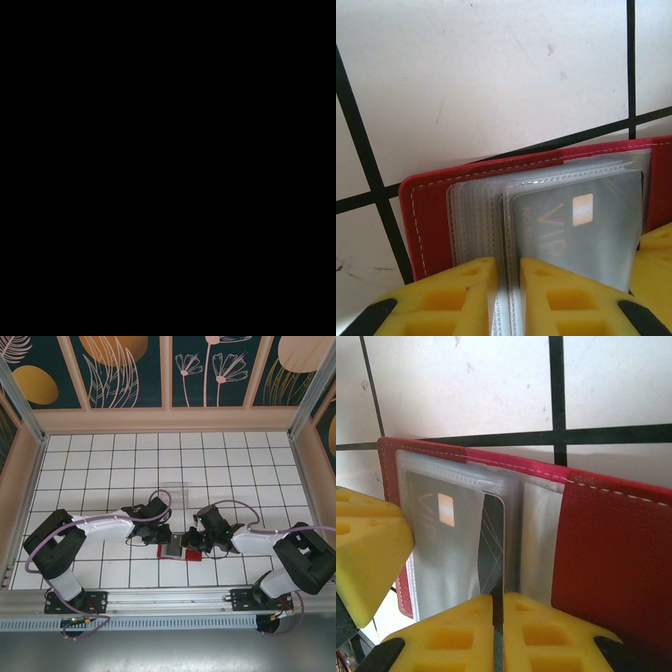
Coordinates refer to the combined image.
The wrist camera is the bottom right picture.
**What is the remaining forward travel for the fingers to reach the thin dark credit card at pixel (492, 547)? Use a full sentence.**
The forward distance from the fingertips along the gripper's axis to the thin dark credit card at pixel (492, 547) is 1 cm.

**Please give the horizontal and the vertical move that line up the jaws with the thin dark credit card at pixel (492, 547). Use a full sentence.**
Aiming the tool tip at the thin dark credit card at pixel (492, 547) without moving forward requires 0 cm to the left and 2 cm up.

